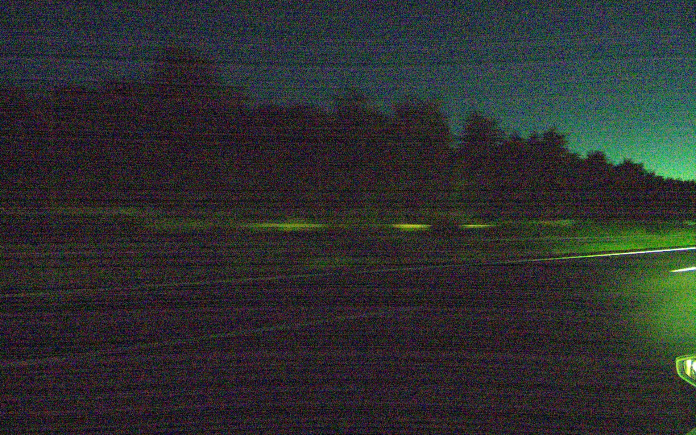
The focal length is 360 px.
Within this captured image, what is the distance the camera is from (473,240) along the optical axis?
51.8 ft

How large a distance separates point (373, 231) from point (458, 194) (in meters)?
37.1

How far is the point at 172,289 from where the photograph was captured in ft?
24.4

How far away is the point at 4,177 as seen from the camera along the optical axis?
25.1 metres

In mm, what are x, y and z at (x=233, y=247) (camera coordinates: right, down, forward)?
(-3383, 761, 10355)

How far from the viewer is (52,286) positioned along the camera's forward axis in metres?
7.70

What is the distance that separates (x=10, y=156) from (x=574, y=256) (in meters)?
36.1

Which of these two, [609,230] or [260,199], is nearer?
[609,230]

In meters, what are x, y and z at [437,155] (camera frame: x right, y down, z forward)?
(10.95, -7.85, 45.11)

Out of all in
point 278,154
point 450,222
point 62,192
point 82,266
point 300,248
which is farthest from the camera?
point 278,154

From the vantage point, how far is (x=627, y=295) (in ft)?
24.6

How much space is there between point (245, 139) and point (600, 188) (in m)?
77.9

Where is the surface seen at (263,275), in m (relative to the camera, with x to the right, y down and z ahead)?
(-2.29, 1.40, 9.39)

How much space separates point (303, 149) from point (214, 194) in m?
10.0

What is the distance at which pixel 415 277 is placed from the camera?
31.4 feet

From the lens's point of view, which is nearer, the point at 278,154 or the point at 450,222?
the point at 450,222

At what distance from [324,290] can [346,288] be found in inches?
21.0

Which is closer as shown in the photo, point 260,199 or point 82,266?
point 82,266

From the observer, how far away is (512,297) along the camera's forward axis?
23.5 feet

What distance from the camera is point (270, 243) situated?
10.9 metres

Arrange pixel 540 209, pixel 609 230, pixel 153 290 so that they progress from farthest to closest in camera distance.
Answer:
1. pixel 540 209
2. pixel 609 230
3. pixel 153 290

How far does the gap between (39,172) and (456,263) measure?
94.4ft

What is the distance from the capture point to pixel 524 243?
57.3ft
